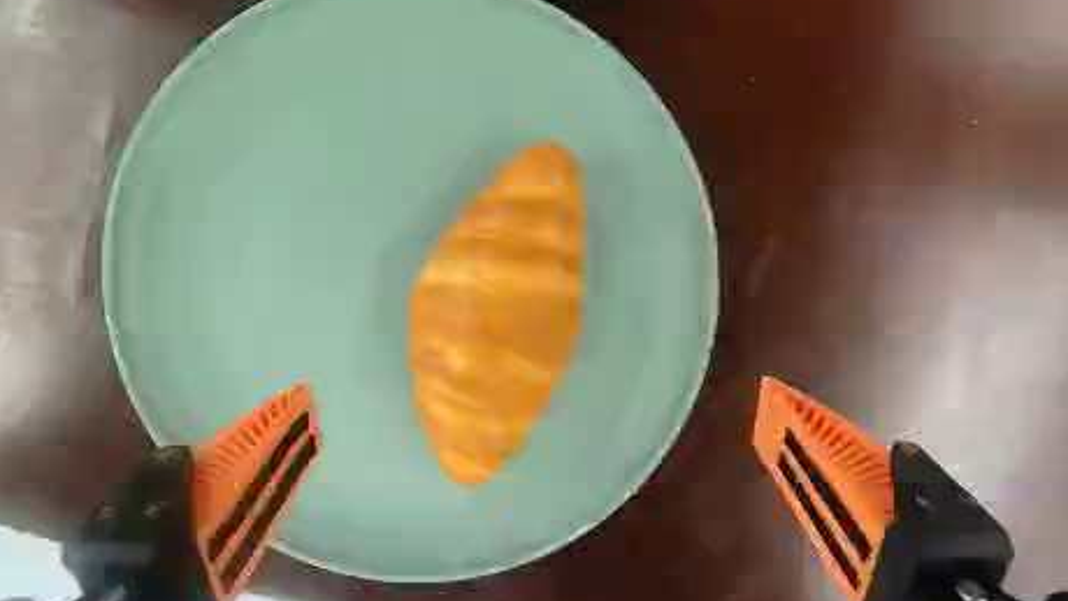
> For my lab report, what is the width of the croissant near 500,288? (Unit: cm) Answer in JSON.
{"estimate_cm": 6.5}
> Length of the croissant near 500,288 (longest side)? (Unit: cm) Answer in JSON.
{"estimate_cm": 12.4}
